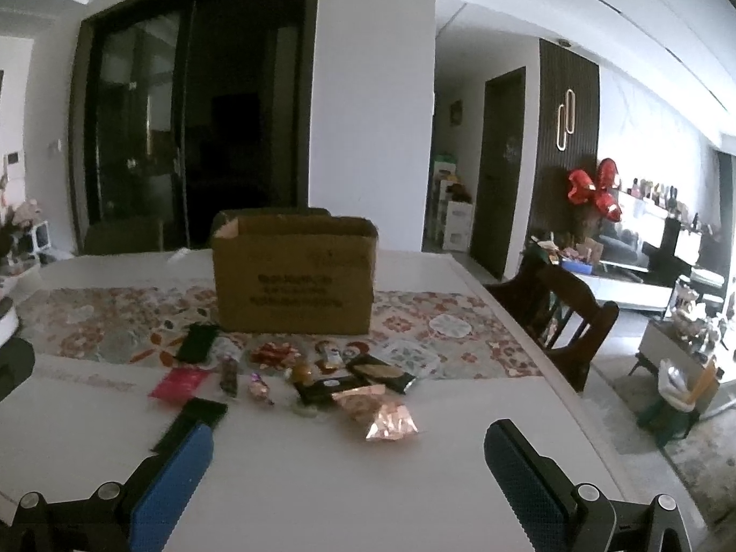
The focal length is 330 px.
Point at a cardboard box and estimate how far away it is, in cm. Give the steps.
Pixel: (289, 273)
Opposite edges: (214, 272), (373, 276)
Size in pixels = sqrt((373 - 214)^2 + (276 - 272)^2) = 159 px
Actual size ≈ 22.3 cm
Depth = focal length * actual size / size in pixels = 330 * 22.3 / 159 = 46.3 cm
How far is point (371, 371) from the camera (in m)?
0.40
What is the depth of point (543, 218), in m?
2.31
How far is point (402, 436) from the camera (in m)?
0.30
